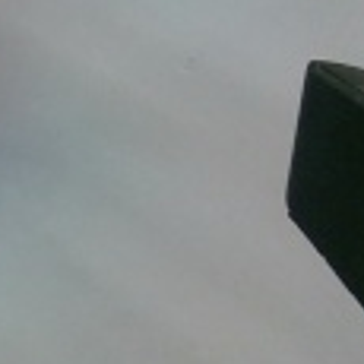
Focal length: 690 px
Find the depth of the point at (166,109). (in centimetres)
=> 24.0 centimeters
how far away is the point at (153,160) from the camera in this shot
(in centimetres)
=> 23.3 centimeters
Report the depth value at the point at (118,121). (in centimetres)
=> 24.1 centimeters
